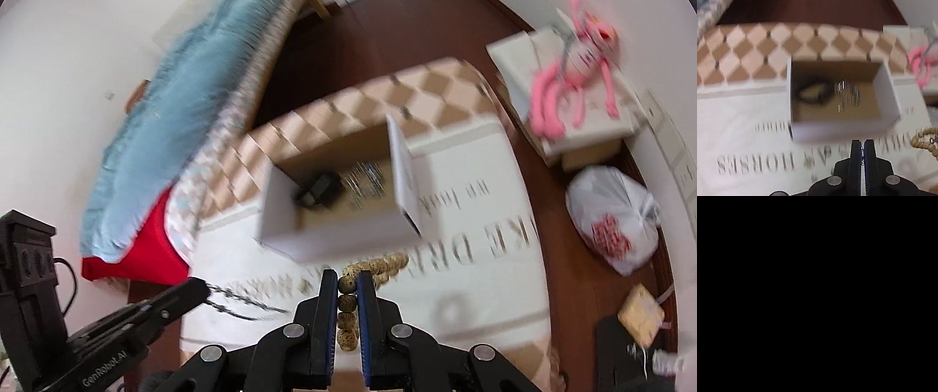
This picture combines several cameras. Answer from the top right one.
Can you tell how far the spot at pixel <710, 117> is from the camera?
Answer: 30.9 centimetres
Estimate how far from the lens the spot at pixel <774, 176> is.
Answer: 27.2 centimetres
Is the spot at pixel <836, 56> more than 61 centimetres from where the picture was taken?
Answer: No
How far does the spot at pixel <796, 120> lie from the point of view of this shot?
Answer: 32.3 centimetres
